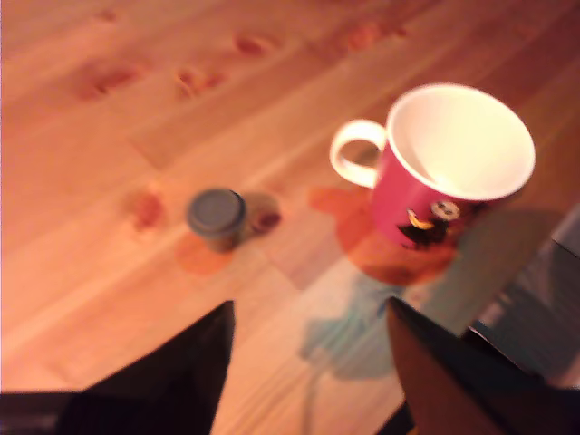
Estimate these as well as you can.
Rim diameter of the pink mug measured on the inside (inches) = 3.0in
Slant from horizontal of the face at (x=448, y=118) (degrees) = 83 degrees
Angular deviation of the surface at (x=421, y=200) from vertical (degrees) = 4 degrees
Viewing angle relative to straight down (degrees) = 30 degrees
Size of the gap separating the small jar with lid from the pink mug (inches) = 2.5in
